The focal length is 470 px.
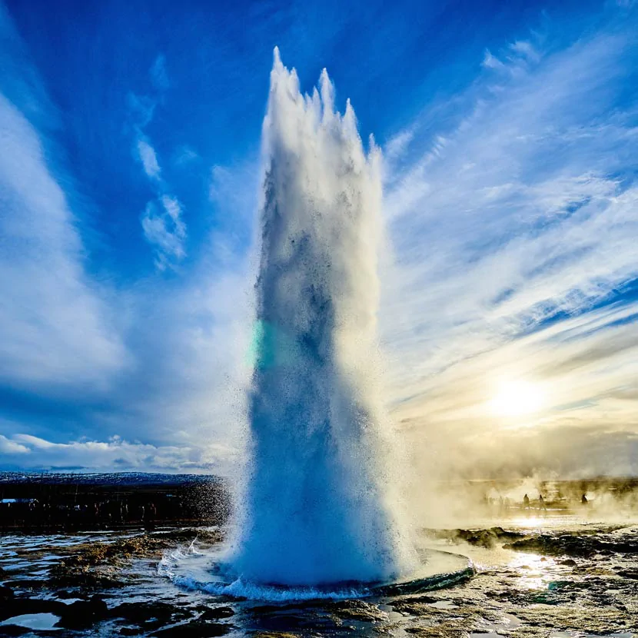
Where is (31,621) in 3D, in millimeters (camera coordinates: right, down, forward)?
(-6692, 7050, 10914)

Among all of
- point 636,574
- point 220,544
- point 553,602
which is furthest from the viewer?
point 220,544

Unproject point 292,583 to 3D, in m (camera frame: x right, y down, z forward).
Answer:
(-0.77, 7.64, 13.52)

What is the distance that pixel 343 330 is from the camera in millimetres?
17281

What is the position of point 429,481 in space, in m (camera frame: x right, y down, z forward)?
(8.33, 12.28, 35.38)

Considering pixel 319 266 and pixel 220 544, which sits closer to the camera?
pixel 319 266

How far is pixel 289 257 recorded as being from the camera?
17.6 metres

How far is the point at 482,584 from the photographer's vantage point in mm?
13844

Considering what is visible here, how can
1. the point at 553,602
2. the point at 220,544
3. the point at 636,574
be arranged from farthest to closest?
the point at 220,544, the point at 636,574, the point at 553,602

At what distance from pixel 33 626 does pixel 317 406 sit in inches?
357

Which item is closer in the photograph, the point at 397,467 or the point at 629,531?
the point at 397,467

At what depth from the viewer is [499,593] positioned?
12719mm

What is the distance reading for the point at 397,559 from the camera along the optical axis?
14977 mm

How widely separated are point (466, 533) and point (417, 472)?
278 inches

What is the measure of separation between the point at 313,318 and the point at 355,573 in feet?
26.9

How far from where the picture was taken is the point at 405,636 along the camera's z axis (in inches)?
366

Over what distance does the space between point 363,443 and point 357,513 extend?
89.3 inches

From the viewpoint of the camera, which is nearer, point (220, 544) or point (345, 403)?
point (345, 403)

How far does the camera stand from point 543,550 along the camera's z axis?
20.6 meters

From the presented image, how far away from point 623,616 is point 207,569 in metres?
12.5

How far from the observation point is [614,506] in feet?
149

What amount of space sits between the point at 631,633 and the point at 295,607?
23.6 ft

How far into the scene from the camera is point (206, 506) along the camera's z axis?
186 ft
